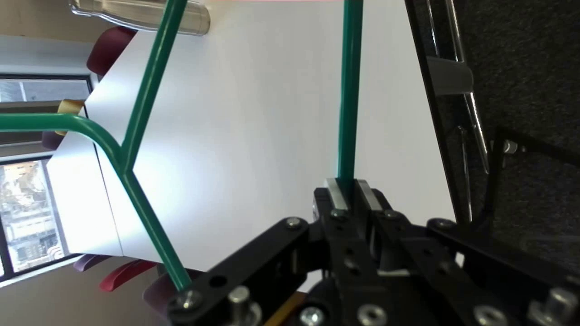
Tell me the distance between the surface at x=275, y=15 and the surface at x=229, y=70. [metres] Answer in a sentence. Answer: The segment joining the surface at x=275, y=15 and the surface at x=229, y=70 has a length of 0.169 m.
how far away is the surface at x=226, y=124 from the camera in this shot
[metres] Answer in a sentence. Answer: From the look of it, the surface at x=226, y=124 is 0.699 m from the camera.
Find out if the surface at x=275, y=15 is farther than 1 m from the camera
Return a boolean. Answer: False
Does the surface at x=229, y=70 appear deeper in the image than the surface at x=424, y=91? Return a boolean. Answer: True
